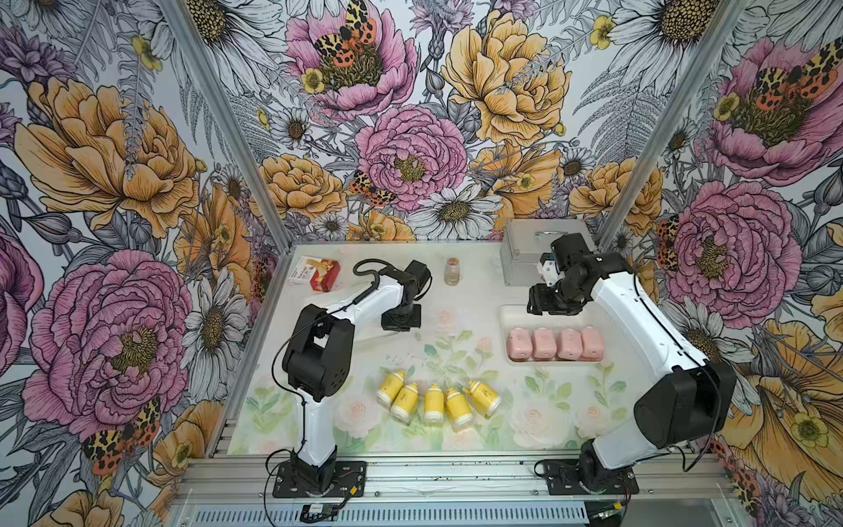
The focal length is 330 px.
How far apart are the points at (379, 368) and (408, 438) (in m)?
0.201
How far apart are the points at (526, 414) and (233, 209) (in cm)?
98.2
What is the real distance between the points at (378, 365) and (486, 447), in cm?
35.3
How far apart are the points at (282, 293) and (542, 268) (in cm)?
81.8
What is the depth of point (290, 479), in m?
0.750
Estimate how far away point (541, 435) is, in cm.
82.0
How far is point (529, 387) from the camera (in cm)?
89.7
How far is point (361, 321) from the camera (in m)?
0.582
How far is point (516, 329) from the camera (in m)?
0.927
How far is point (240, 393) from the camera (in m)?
0.906
